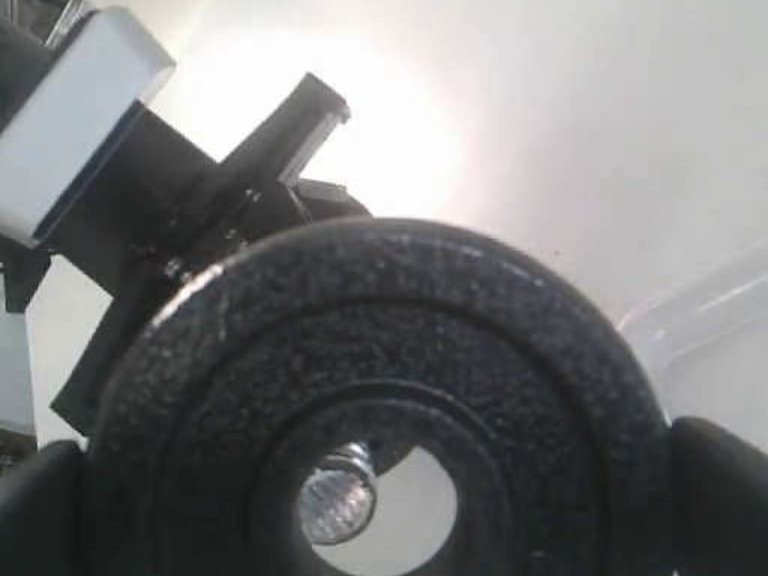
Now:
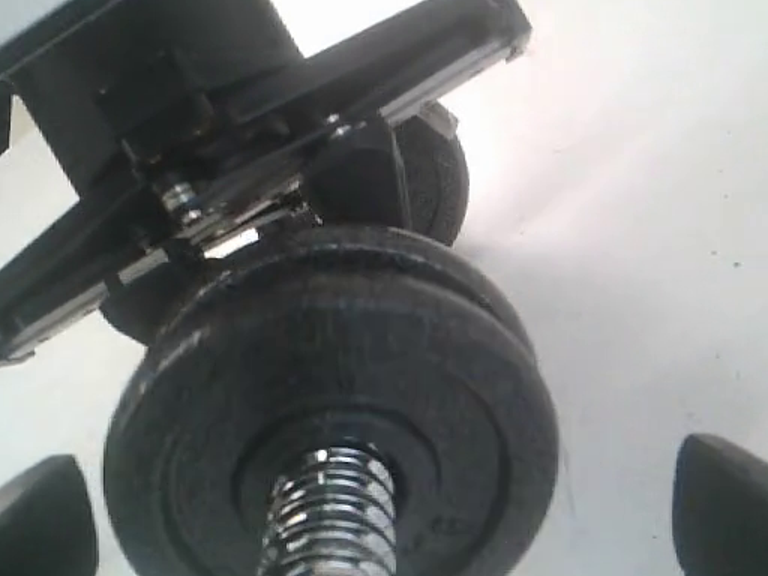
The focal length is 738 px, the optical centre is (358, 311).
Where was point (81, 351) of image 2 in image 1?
hidden
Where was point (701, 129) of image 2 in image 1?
[525, 193]
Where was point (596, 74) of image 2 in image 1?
[459, 159]
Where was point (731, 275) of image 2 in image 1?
hidden
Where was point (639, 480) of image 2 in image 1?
hidden
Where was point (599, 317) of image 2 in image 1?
hidden
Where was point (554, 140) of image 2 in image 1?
[439, 216]
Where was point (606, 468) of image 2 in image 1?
hidden
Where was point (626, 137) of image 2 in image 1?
[482, 207]
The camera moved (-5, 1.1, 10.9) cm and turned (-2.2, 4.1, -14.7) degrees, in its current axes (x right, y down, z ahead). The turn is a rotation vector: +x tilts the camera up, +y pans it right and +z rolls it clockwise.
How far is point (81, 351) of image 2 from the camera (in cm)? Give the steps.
Match in image 1: hidden, so can't triangulate
Estimated depth: about 44.4 cm
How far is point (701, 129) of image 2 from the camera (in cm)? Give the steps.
Match in image 1: (525, 193)
Lens distortion: small
Without the rotation = (525, 193) rotated by (2.2, -4.1, 14.7) degrees = (499, 205)
Shift in x = 499 - 701 = -202 px
Pixels from centre = 499 - 358 = 141 px
Depth = (focal length * move right - pixels from centre * move ahead) / shift = (738 * (-5) - 141 * 10.9) / (-202) = (-3690 - 1536.9) / (-202) = -5226.9 / (-202) = 25.9 cm
